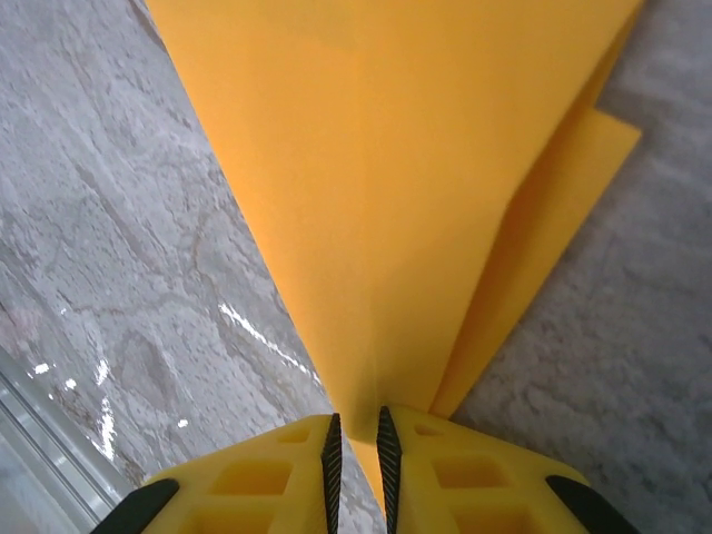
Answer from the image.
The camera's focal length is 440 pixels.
The 3D distance between the paper at (401,189) and the spot at pixel (405,419) comes to 43 mm.
Between the spot at pixel (115,220) and the spot at pixel (601,185), the lens is nearest to the spot at pixel (601,185).
Along the camera's viewing axis, the spot at pixel (225,273) is 111 mm out.
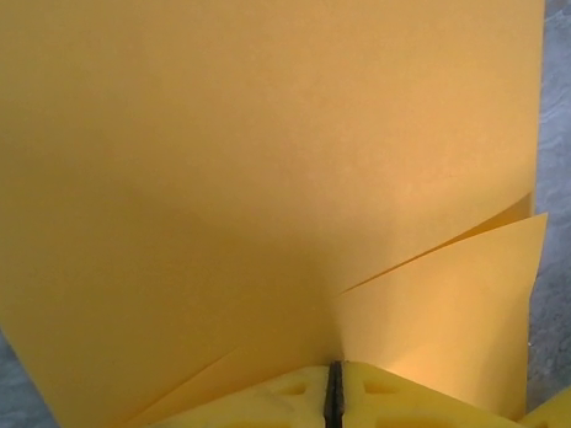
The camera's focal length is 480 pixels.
The 3D distance between the spot at pixel (457,337) and the paper at (235,133) comes to 71 mm.
Between the spot at pixel (457,337) and the paper at (235,133), the lens is nearest to the paper at (235,133).
Along the camera's viewing axis, the spot at pixel (272,262) is 78 mm out.
